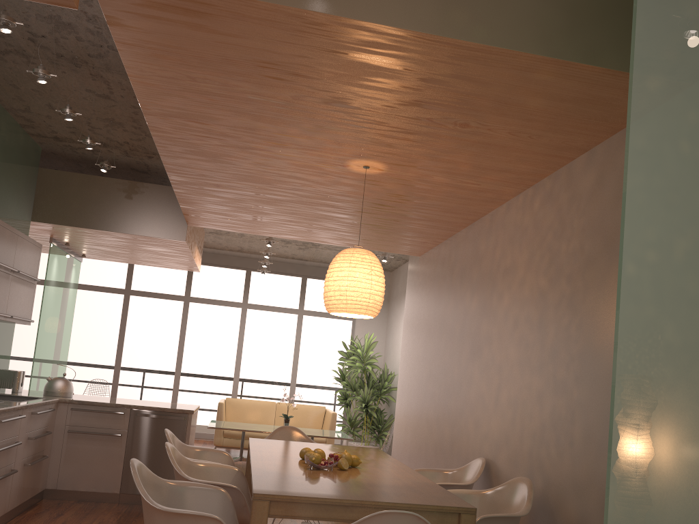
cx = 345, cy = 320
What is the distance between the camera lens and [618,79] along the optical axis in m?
2.70

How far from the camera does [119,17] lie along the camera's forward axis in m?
2.60

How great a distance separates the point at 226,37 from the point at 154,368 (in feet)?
28.2

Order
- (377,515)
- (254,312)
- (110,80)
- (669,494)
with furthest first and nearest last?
(254,312), (110,80), (377,515), (669,494)

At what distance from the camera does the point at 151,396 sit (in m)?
10.5

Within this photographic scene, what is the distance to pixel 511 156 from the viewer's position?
370 centimetres

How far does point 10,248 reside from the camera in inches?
190

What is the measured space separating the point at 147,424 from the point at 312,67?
384 centimetres

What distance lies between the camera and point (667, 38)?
146 centimetres

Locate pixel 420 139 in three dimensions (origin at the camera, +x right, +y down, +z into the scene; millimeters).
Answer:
(446, -1076, 3579)

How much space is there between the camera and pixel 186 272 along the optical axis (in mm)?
10750

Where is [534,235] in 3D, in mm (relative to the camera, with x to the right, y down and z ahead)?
(1279, -576, 4061)

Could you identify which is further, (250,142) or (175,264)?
(175,264)

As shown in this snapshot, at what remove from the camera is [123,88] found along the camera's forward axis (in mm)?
4669

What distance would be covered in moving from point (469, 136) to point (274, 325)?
7830 millimetres

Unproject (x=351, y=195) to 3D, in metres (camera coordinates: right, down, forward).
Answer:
(0.05, -1.00, 4.82)

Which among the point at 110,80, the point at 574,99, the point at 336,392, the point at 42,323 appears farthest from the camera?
the point at 336,392

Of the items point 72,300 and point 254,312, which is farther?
point 254,312

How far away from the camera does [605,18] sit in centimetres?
264

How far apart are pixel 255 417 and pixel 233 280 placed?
8.92 ft

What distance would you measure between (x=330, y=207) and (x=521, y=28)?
2816 millimetres

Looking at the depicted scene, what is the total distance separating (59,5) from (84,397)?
4379mm

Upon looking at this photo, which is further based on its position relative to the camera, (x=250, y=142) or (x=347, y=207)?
(x=347, y=207)
